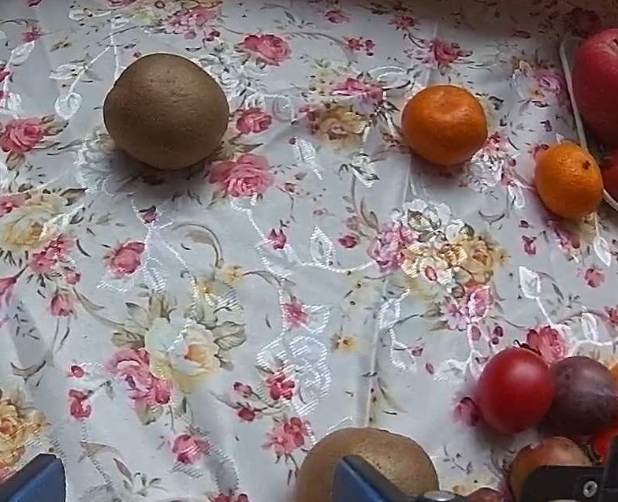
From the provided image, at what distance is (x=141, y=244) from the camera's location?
0.792ft

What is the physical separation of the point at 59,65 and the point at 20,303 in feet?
0.444

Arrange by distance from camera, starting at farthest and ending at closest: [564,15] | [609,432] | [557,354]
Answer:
[564,15] > [557,354] > [609,432]

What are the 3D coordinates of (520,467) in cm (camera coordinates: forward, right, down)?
(21.9, 9.0, 8.4)

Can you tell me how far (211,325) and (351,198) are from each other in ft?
0.298

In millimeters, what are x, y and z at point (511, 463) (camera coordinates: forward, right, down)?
(226, 88, 85)

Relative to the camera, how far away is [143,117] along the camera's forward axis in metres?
0.231

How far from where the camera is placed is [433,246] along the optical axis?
0.900 feet

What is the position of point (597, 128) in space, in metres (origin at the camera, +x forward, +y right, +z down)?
(0.320, 0.175, -0.077)

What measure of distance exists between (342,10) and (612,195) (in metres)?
0.190

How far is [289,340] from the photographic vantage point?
0.238 m

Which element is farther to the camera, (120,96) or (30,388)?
(120,96)

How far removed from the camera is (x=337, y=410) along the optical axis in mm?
229

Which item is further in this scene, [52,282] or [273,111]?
[273,111]

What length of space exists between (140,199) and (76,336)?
68mm

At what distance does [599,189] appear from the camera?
28.9cm

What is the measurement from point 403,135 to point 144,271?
0.496 ft

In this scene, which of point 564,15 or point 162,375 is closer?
point 162,375

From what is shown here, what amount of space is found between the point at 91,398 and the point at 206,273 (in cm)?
7.0

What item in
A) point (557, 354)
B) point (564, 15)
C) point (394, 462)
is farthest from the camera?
point (564, 15)

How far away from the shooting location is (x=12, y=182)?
0.241 m

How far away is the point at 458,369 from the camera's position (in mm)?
250

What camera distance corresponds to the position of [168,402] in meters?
0.215
